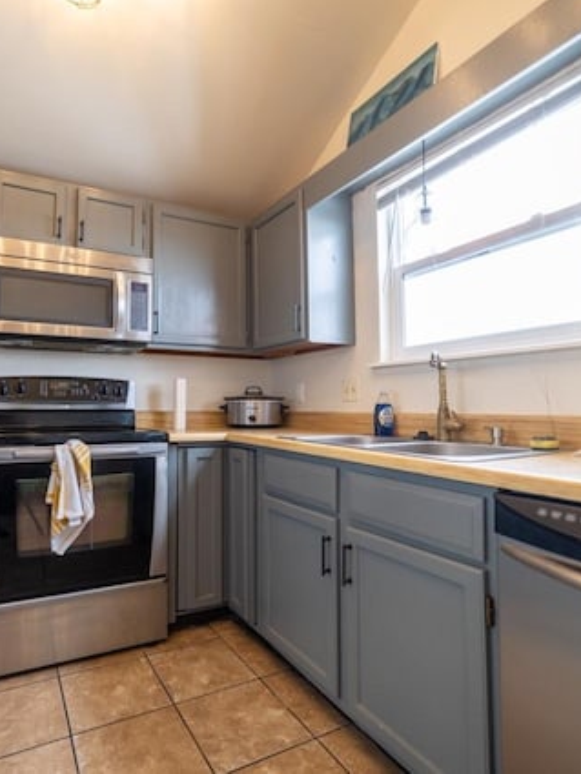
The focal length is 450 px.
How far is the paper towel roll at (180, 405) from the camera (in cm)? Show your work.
Endpoints: (181, 377), (179, 433)
Physical span: about 31.8 cm
Span in pixels = sqrt((181 - 179)^2 + (433 - 377)^2) = 56 px
Distance = focal length * physical span / span in pixels = 450 * 31.8 / 56 = 255.5 cm
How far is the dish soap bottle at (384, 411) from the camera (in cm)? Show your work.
Endpoints: (384, 392), (384, 437)
Physical span: about 20.0 cm
Span in pixels = 437 - 392 = 45 px
Distance = focal length * physical span / span in pixels = 450 * 20.0 / 45 = 200.0 cm
